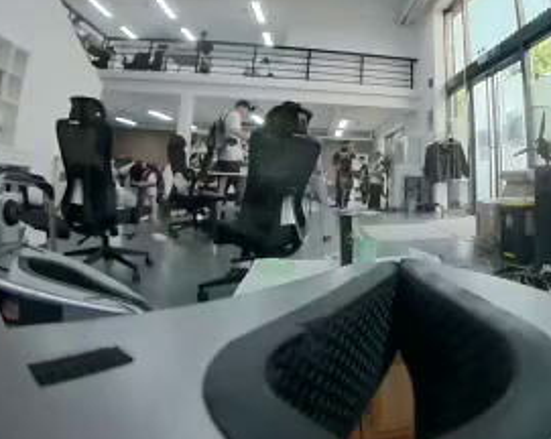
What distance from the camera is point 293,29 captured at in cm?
673.6

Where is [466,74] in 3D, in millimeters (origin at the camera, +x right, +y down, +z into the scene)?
(3330, -2519, 4381)

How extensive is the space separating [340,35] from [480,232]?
19.385 feet

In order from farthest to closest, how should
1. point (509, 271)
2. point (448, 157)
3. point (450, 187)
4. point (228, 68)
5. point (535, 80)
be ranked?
point (228, 68) → point (450, 187) → point (448, 157) → point (535, 80) → point (509, 271)

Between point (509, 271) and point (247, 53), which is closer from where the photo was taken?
point (509, 271)

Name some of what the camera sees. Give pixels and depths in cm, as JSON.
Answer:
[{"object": "mezzanine railing", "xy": [251, 64], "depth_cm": 725.4}]

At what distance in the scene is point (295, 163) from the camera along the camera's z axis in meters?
1.900

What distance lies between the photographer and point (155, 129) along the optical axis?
844.0cm

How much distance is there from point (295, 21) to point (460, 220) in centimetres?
597.7

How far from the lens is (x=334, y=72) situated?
6823mm

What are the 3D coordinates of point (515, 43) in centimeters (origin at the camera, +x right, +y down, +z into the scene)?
(313.1, -227.2, 282.4)

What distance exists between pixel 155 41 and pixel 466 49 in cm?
775.7

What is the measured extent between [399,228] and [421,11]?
5357 millimetres

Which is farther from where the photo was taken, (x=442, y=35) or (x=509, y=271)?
(x=442, y=35)

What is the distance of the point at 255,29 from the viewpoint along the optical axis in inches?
276.70

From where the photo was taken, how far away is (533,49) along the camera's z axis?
2.570 m

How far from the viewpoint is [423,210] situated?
6175 mm

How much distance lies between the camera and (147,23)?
753.3 cm
